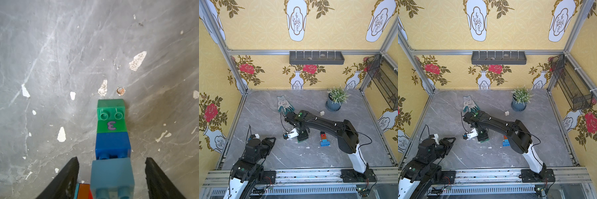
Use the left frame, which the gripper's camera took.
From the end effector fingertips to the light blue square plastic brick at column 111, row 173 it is 0.8 cm.
